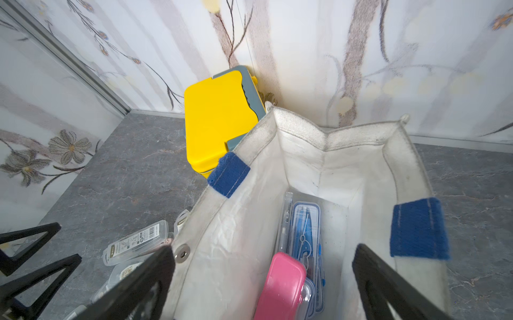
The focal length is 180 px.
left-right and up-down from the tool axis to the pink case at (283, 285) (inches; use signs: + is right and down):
1, 7
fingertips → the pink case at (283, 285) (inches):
8
